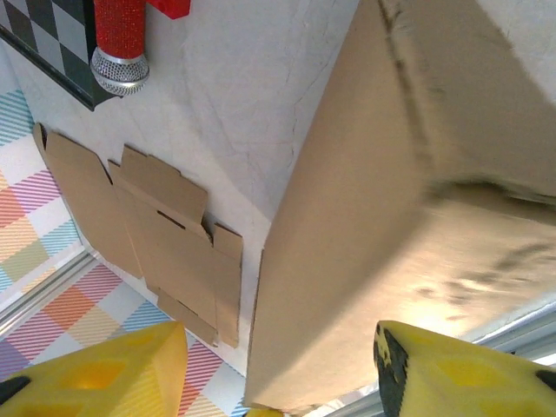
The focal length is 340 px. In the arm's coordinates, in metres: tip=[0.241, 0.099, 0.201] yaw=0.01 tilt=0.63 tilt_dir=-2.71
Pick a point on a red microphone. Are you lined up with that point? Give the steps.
Red microphone: at (118, 61)
Going straight down, the gripper lands at: (445, 98)
Error right in the image ≈ -0.266 m
Error up in the image ≈ -0.005 m, after correcting for the viewing angle (in raw pixels, the point is above the landing spot)
Image right, in the arm's axes = (cos(yaw), sin(yaw)) = (cos(0.01), sin(0.01)) = (1.000, 0.010)
Image up, in the arm's axes = (-sin(yaw), cos(yaw)) = (-0.010, 1.000)
Move = error right × image right + error up × image up = -0.266 × (1.000, 0.010) + (-0.005) × (-0.010, 1.000) = (-0.266, -0.008) m
New position = tip + move = (0.241, 0.099) + (-0.266, -0.008) = (-0.025, 0.091) m
Distance to move = √((-0.266)² + (-0.008)²) = 0.266 m
Lined up (within 0.02 m)? 0.266 ≥ 0.02, so no
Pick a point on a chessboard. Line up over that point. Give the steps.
Chessboard: at (49, 30)
Going straight down, the gripper lands at: (445, 98)
Error right in the image ≈ -0.362 m
Error up in the image ≈ 0.010 m
Image right, in the arm's axes = (cos(yaw), sin(yaw)) = (cos(0.01), sin(0.01)) = (1.000, 0.010)
Image up, in the arm's axes = (-sin(yaw), cos(yaw)) = (-0.010, 1.000)
Move = error right × image right + error up × image up = -0.362 × (1.000, 0.010) + 0.010 × (-0.010, 1.000) = (-0.362, 0.006) m
New position = tip + move = (0.241, 0.099) + (-0.362, 0.006) = (-0.121, 0.105) m
Distance to move = √((-0.362)² + 0.006²) = 0.362 m
Lined up already (within 0.02 m)? 0.362 ≥ 0.02, so no
